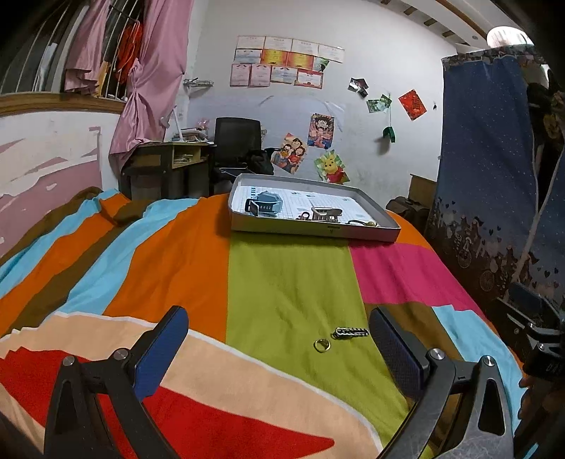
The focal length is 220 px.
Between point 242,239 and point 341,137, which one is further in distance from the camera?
point 341,137

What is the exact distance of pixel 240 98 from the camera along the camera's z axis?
71.98 inches

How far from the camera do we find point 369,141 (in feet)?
6.708

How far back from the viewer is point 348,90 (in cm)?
180.5

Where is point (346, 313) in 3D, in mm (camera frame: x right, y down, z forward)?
(105, 105, 317)

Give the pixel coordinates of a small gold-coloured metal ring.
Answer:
(322, 345)

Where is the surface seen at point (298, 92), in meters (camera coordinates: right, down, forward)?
(0.200, -1.575, 1.821)

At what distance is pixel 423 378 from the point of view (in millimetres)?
54

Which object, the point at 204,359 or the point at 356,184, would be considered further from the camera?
the point at 356,184

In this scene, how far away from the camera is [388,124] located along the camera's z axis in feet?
6.400

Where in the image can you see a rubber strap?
[266, 206]

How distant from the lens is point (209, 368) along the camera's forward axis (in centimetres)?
20.3

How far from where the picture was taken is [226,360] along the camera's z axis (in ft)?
0.718

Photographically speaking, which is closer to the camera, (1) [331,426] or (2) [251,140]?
(1) [331,426]

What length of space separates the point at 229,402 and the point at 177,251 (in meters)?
0.257

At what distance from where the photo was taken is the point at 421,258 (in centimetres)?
41.1

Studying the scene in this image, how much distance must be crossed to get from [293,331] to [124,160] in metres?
1.248

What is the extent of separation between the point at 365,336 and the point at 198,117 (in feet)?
7.809

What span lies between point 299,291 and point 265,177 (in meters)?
0.351
